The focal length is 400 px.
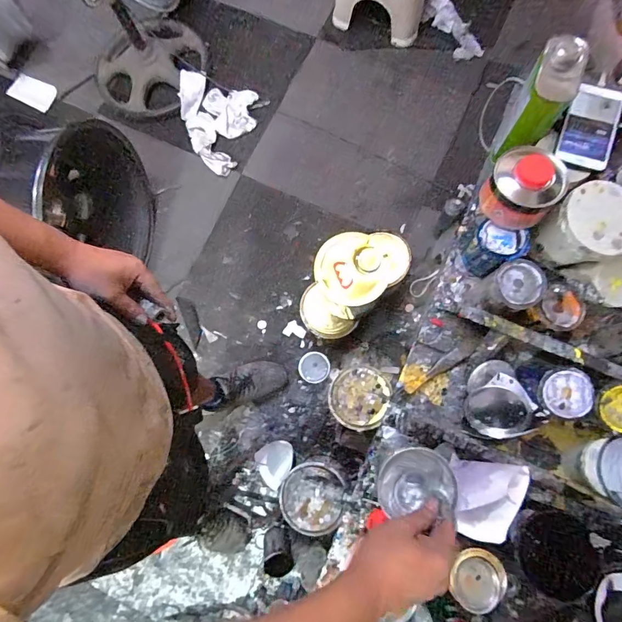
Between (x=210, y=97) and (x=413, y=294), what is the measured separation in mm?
976

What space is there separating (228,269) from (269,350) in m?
0.320

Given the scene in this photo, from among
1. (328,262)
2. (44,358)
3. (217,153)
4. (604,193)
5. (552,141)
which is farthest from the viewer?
(217,153)

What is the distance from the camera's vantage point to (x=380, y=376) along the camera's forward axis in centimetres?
103.4

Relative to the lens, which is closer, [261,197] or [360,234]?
[360,234]

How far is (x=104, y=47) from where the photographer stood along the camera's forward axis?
1512mm

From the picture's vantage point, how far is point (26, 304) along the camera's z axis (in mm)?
275

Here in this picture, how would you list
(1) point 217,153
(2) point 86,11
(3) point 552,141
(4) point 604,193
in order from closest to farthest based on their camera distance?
(4) point 604,193 → (3) point 552,141 → (1) point 217,153 → (2) point 86,11

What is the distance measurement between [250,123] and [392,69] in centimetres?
59.5

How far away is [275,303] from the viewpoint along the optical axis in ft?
4.255

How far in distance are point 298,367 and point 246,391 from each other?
0.626ft

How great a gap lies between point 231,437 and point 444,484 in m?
0.820

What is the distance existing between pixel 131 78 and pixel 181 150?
391 mm

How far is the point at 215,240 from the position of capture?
1391 millimetres

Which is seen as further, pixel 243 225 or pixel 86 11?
pixel 86 11

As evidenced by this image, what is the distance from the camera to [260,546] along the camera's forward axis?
1.154 metres

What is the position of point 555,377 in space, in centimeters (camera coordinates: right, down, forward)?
(35.0, 9.5, 57.0)

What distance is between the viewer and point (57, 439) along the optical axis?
10.38 inches

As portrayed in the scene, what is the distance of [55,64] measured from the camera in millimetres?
1535

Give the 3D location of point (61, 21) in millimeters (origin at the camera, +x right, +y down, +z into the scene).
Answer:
(-965, -1120, 1544)

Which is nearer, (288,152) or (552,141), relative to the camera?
(552,141)

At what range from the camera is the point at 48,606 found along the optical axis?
3.840 feet

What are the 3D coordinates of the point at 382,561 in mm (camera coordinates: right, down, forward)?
(70, 247, 393)
